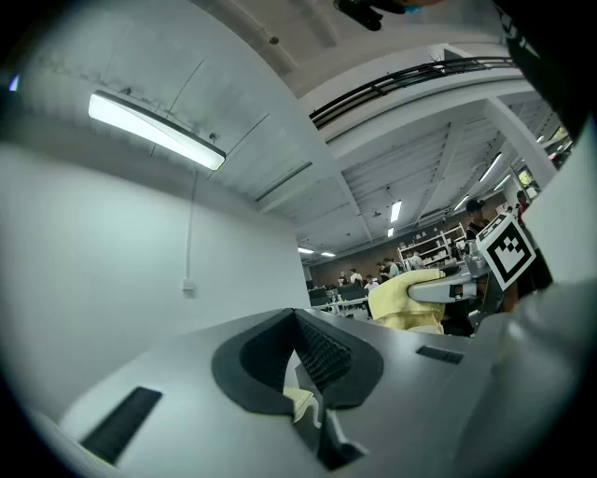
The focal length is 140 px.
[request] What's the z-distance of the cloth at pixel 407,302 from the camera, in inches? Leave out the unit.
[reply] 7.7
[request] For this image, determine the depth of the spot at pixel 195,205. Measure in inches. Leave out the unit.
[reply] 49.4
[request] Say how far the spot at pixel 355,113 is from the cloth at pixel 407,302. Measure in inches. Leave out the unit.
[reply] 74.2
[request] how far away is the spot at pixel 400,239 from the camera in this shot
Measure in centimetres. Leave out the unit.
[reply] 443.4
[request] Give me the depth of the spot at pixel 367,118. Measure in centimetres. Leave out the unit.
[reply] 116.6
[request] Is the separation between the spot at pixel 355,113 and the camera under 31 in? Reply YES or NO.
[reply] NO
